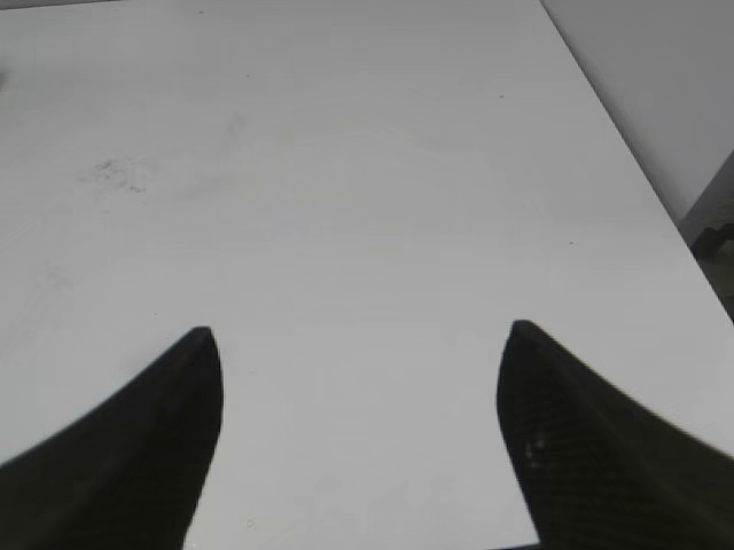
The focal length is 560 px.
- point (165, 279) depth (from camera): 39.6 centimeters
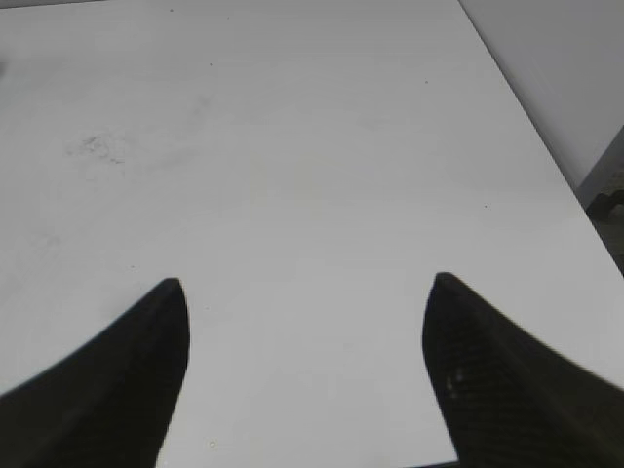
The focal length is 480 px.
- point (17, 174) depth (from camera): 43.6 centimeters
